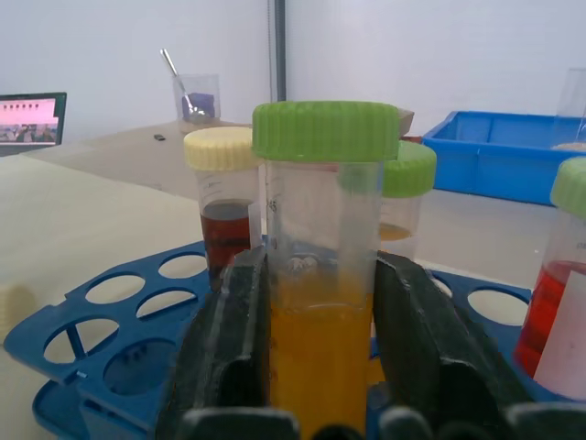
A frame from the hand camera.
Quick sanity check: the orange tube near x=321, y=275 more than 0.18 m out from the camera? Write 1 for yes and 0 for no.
0

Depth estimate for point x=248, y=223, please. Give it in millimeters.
Measured from the camera, point x=248, y=223 is 162 mm away.

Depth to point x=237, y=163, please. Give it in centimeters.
From where the picture was taken, point x=237, y=163 is about 14.6 cm away.

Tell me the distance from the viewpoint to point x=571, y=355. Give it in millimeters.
The z-distance from the camera to point x=571, y=355 is 122 mm.

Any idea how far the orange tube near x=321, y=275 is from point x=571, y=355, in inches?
Measured point to point, the orange tube near x=321, y=275 and point x=571, y=355 are 4.0 in apart.

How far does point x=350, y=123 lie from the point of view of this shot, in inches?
The range from the camera to point x=350, y=123 is 2.7 in.

